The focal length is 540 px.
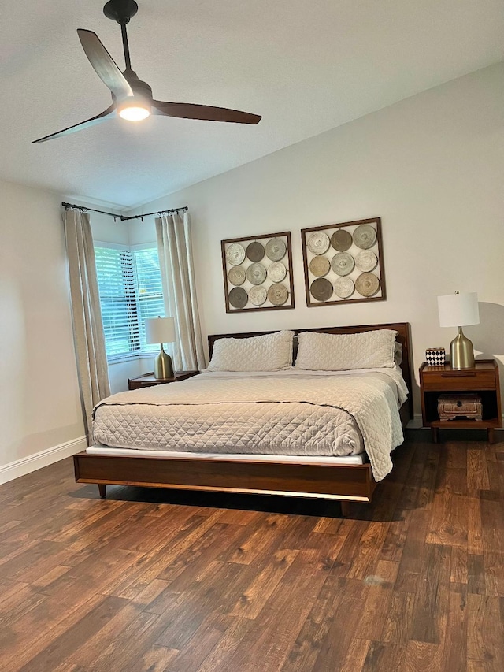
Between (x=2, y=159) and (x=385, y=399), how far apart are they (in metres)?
3.34

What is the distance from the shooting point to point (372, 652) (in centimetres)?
182

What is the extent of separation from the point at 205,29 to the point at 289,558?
290cm

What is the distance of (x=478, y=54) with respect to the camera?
4.16 metres

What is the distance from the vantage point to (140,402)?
12.1ft

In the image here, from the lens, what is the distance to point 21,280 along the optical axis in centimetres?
462

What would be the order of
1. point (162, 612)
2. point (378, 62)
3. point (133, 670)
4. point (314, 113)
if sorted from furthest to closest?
point (314, 113) > point (378, 62) > point (162, 612) > point (133, 670)

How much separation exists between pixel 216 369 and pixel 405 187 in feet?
7.91

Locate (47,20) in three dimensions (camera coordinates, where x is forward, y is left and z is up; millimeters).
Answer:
(2664, 1017, 1572)

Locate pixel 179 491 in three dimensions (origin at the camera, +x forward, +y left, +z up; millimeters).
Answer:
(3725, 507, -1079)

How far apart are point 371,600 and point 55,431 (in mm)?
3574

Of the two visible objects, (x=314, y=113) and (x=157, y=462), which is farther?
(x=314, y=113)

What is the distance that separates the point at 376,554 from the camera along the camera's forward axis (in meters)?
2.53

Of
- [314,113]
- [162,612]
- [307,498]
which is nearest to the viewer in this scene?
[162,612]

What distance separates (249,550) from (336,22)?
3.09m

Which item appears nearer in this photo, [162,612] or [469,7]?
[162,612]

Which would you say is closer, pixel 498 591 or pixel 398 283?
pixel 498 591

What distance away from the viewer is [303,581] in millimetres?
2330

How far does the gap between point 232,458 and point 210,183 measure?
3359 mm

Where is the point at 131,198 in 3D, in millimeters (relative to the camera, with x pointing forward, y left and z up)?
(5750, 1290, 1480)

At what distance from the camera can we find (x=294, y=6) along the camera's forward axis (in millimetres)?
3023

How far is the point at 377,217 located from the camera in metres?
4.93

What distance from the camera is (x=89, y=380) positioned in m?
5.16
